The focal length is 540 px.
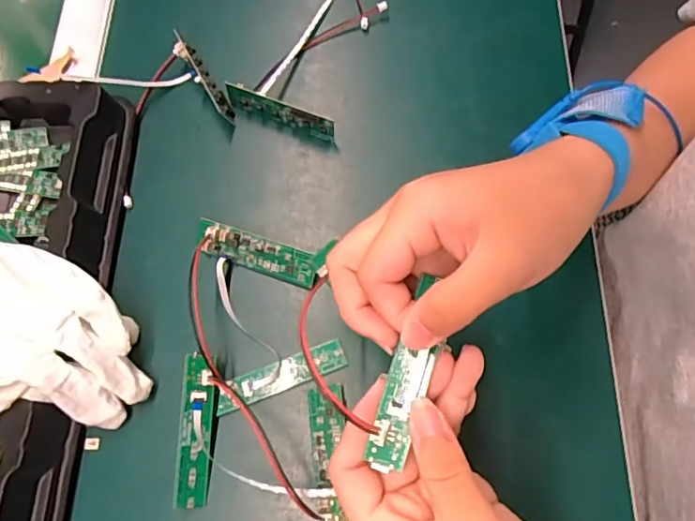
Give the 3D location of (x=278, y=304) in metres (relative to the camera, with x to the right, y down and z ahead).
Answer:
(-0.044, 0.028, 0.343)

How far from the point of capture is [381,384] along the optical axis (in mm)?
233

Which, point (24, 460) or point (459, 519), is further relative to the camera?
point (24, 460)

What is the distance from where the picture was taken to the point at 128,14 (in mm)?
427

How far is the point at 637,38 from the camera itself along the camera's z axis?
1257mm

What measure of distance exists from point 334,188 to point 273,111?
7.0 centimetres

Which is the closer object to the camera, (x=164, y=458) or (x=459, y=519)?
(x=459, y=519)

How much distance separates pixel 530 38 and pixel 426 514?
0.34 meters

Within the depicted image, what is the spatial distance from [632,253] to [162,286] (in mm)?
284

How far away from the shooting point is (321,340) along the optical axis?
0.33 metres

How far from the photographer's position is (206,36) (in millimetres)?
410

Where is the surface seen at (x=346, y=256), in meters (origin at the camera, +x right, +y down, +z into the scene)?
(0.000, -0.002, 0.235)

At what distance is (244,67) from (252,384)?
0.23 meters

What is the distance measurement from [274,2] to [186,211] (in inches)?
7.38

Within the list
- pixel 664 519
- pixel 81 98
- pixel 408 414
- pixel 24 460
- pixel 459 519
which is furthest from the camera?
pixel 81 98

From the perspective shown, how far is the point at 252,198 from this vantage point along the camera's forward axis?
36.9cm

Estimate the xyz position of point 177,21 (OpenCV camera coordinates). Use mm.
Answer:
(-132, -187, 423)

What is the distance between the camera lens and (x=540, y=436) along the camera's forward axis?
0.31m

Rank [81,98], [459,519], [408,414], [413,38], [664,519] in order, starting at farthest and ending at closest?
[413,38] > [81,98] > [664,519] > [408,414] > [459,519]

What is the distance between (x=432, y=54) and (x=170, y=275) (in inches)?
9.75

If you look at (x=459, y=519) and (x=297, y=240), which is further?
(x=297, y=240)

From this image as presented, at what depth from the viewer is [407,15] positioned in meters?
0.41

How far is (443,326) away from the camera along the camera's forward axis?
8.25 inches
